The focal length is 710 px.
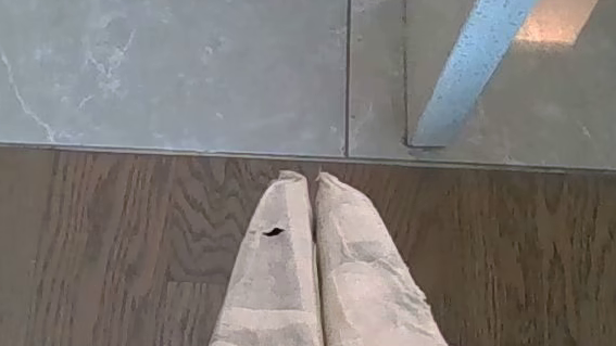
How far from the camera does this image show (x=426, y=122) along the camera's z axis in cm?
70.6

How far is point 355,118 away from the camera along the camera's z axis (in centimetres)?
77.3

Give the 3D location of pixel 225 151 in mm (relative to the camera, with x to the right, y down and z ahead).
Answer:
(-89, -22, 749)

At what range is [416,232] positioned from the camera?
2.402 feet

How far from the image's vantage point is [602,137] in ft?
2.568

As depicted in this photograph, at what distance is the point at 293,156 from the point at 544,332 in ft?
1.004

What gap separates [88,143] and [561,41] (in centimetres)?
53.0

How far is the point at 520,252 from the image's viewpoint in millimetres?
732

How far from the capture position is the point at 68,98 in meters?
0.759

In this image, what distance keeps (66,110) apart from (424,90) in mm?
375

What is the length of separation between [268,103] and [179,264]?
0.657 ft

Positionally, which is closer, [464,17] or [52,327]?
[464,17]

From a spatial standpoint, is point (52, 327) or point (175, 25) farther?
point (175, 25)

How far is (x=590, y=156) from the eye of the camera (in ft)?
2.541

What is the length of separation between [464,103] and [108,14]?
0.409m

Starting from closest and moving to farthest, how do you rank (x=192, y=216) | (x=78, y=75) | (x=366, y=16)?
(x=192, y=216) → (x=78, y=75) → (x=366, y=16)

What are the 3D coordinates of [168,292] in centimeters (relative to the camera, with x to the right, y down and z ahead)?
(-14.1, 12.0, 69.2)

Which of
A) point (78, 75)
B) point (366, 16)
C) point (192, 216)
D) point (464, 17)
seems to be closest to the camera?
point (464, 17)

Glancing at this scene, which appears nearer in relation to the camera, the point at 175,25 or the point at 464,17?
the point at 464,17

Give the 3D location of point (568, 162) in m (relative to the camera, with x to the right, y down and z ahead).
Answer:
(0.270, -0.009, 0.770)

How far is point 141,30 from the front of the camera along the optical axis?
79.6cm

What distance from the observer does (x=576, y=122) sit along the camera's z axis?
78.7cm

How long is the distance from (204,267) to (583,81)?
45.7 cm
